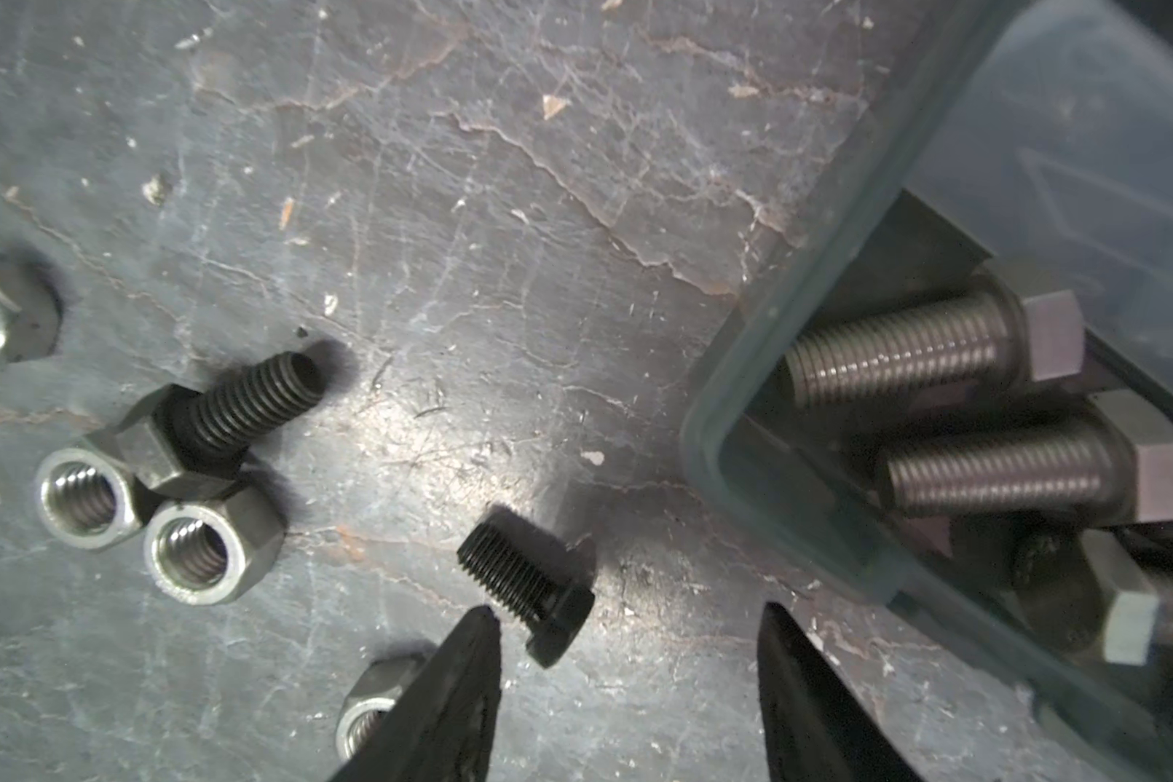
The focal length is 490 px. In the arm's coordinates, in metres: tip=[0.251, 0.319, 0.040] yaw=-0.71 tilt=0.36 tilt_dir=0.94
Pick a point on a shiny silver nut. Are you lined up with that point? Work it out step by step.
Shiny silver nut: at (210, 542)
Where the gripper would land: (626, 565)
Offset right in the picture ≈ -0.103 m
Offset up in the picture ≈ 0.006 m
Picture right, in the arm's axes = (cos(yaw), sin(yaw)) = (cos(-0.71), sin(-0.71)) = (0.758, -0.652)
Picture up, in the arm's axes = (-sin(yaw), cos(yaw)) = (0.652, 0.758)
Move = offset right × picture right + offset up × picture up = -0.103 × (0.758, -0.652) + 0.006 × (0.652, 0.758) = (-0.074, 0.072) m
Target = tip + move = (0.251, 0.319) + (-0.074, 0.072) = (0.177, 0.391) m
Length of the move = √((-0.074)² + 0.072²) = 0.103 m
Lined up (within 0.02 m)? 0.103 ≥ 0.02, so no
